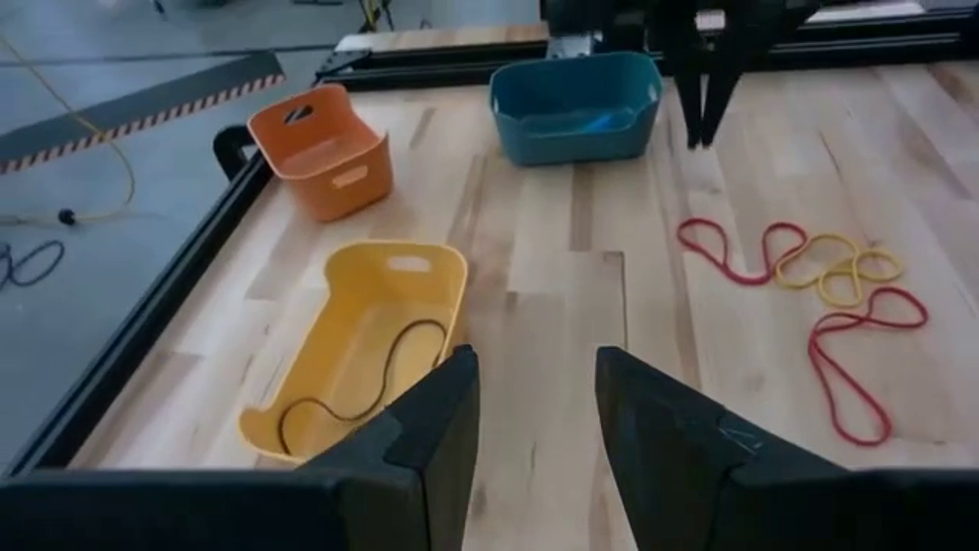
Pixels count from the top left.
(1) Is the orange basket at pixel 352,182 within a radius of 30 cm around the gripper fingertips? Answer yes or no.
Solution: no
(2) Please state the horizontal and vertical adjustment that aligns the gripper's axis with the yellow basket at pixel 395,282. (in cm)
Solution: It's 8.3 cm to the left and 6.9 cm down.
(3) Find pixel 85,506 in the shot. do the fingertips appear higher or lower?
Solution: In the shot, the fingertips appear higher than pixel 85,506.
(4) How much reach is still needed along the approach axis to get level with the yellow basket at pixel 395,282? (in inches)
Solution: Roughly 9.5 in ahead of the tips.
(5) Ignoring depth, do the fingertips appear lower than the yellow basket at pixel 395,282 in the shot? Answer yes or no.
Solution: Yes.
